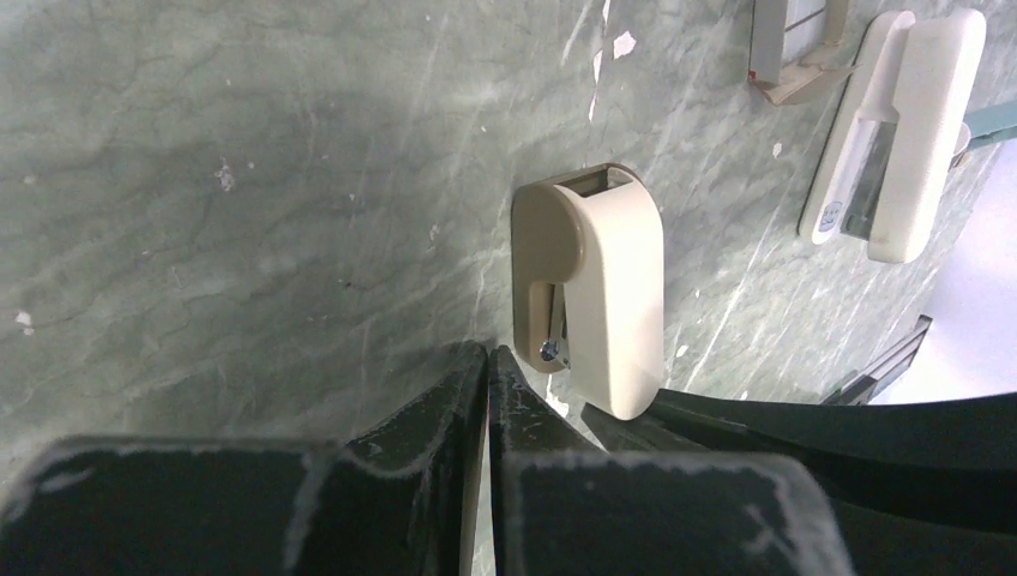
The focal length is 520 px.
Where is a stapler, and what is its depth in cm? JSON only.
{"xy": [588, 231], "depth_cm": 11.9}
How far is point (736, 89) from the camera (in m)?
0.181
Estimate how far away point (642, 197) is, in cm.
12.6
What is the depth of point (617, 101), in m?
0.147
